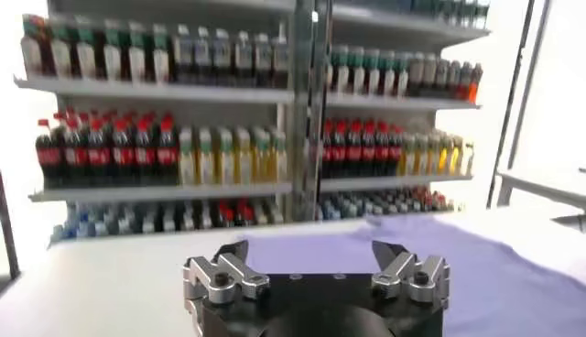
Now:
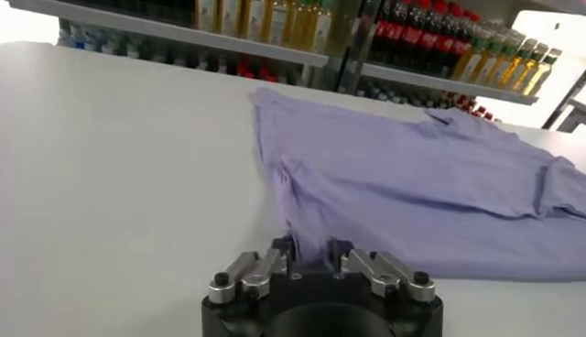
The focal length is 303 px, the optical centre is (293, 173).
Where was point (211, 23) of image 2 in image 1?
[192, 179]
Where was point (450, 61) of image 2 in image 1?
[391, 164]
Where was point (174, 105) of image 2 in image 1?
[172, 269]
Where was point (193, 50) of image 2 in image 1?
[180, 200]
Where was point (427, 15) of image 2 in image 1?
[361, 136]
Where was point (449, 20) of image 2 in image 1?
[379, 135]
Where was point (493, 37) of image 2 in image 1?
[418, 138]
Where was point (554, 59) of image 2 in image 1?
[472, 144]
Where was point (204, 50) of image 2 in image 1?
[189, 199]
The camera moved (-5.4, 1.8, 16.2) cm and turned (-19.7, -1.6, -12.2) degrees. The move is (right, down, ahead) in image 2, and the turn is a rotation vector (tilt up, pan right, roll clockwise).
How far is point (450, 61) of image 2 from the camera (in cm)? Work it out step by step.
In image 1: (391, 164)
Lens distortion: small
Corrected for the turn = (391, 164) rotated by (19.7, 1.6, 12.2) degrees = (418, 79)
Shift in x = 418 - 450 = -32 px
Pixels from centre = 418 - 293 = 125 px
Depth = (focal length * move right - pixels from centre * move ahead) / shift = (303 * (-5.4) - 125 * 16.2) / (-32) = (-1636.2 - 2025) / (-32) = -3661.2 / (-32) = 114.4 cm
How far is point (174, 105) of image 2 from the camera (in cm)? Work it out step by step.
In image 1: (172, 269)
Lens distortion: small
Corrected for the turn = (172, 269) rotated by (19.7, 1.6, 12.2) degrees = (180, 137)
Shift in y = 137 - 105 = 32 px
Pixels from centre = 137 - 173 = -36 px
Depth = (focal length * move down - pixels from centre * move ahead) / shift = (303 * 1.8 - (-36) * 16.2) / 32 = (545.4 - (-583.2)) / 32 = 1128.6 / 32 = 35.3 cm
